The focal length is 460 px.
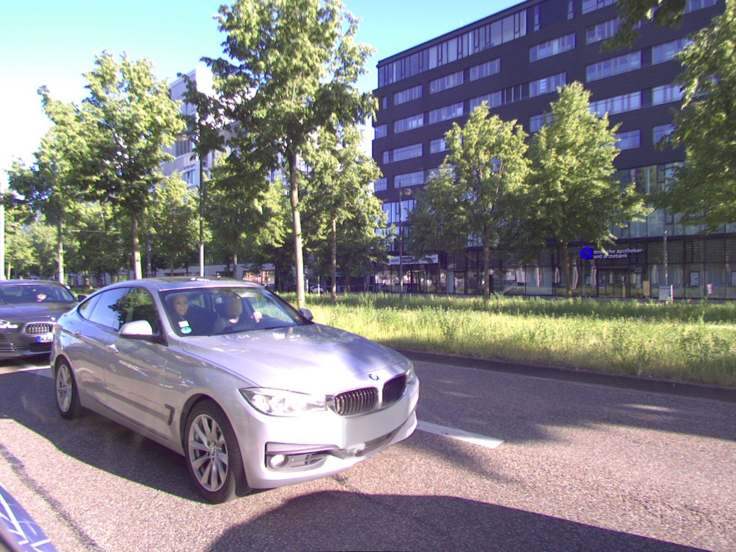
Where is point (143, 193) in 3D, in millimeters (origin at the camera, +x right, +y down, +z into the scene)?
(-8979, -3209, 18327)

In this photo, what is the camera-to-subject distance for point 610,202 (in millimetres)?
26617

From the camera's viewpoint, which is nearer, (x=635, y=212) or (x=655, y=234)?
(x=635, y=212)

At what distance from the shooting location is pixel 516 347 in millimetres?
7602

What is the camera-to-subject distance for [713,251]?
35.5m

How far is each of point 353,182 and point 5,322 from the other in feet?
66.5

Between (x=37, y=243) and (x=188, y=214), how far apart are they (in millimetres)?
41382

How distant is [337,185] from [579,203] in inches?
576

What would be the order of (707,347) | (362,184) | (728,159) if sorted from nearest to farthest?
(707,347) < (728,159) < (362,184)

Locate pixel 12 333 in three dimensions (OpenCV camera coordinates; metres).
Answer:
(-6.01, 0.95, 7.74)

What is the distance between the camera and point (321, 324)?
4.55m

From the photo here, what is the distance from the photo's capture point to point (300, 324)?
426cm

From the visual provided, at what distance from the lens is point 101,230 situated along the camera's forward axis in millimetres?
46692

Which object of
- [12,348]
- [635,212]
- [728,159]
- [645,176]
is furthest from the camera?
[645,176]

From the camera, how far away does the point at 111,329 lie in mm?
4244

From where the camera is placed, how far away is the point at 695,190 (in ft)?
49.3

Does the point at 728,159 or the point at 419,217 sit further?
the point at 419,217

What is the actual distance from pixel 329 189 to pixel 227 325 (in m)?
22.0

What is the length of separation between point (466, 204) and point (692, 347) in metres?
15.8

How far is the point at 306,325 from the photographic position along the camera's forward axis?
4403mm

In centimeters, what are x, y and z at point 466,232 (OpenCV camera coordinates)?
(467, -202, 2174)

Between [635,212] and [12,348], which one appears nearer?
[12,348]

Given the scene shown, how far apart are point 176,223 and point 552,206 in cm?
3191
